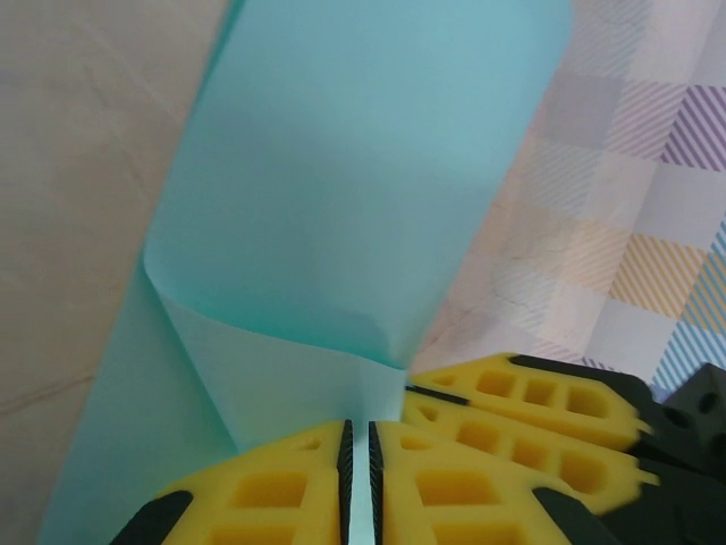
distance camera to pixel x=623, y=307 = 56.1 cm.
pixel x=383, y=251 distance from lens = 10.6 cm.
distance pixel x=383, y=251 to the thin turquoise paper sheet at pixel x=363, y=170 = 2.3 cm.
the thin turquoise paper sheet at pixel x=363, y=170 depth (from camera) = 9.0 cm.
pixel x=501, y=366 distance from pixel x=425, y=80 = 8.4 cm.
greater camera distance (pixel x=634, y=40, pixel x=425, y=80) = Pixel x=634, y=40.
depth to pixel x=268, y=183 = 7.2 cm.
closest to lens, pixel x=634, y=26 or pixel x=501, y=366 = Pixel x=501, y=366.
